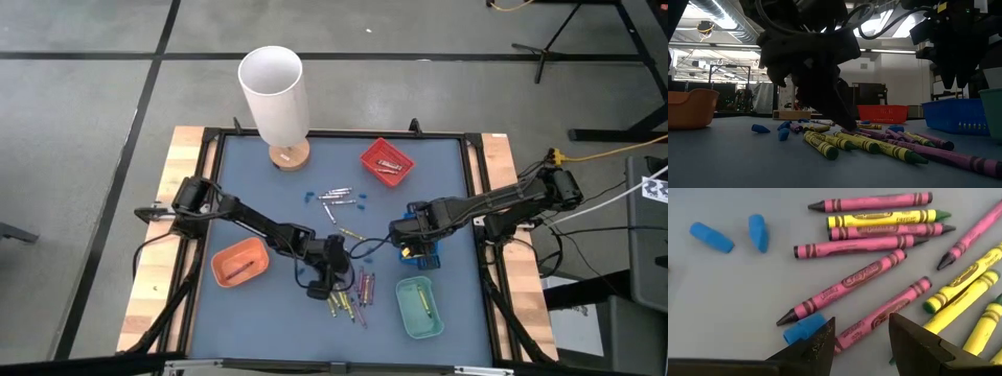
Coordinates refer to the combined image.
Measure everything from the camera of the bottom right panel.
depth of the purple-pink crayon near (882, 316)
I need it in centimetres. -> I'd say 11.2 cm.
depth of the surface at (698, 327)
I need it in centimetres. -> I'd say 11.3 cm.
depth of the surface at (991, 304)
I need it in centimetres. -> I'd say 11.7 cm.
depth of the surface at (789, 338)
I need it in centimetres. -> I'd say 10.3 cm.
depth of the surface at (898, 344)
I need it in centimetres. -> I'd say 8.7 cm.
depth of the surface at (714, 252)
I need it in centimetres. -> I'd say 13.0 cm.
